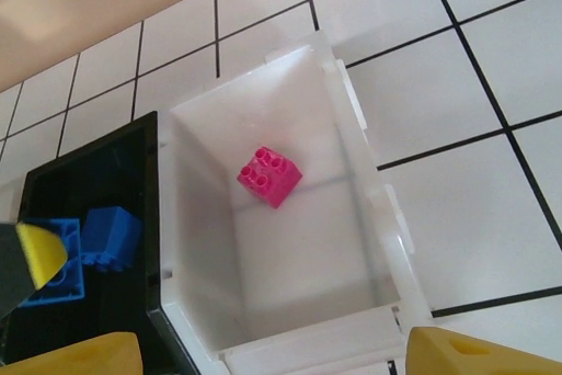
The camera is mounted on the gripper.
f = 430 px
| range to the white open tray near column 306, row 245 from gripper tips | 19.4 centimeters. |
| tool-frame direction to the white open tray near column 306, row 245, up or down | Down. |
